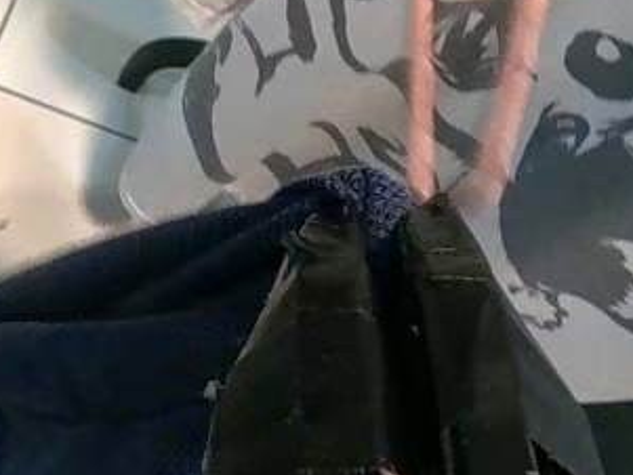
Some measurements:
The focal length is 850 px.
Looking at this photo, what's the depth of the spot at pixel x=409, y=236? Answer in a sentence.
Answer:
The spot at pixel x=409, y=236 sits 9.3cm from the camera.
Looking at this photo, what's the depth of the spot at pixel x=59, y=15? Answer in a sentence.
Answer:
The spot at pixel x=59, y=15 sits 85.8cm from the camera.
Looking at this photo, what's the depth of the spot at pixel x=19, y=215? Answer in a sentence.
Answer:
The spot at pixel x=19, y=215 sits 80.2cm from the camera.
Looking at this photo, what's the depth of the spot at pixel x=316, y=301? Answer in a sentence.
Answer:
The spot at pixel x=316, y=301 sits 8.2cm from the camera.
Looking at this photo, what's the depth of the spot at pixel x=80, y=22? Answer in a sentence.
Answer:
The spot at pixel x=80, y=22 sits 86.5cm from the camera.
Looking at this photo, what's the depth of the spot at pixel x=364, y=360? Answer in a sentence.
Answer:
The spot at pixel x=364, y=360 sits 7.6cm from the camera.
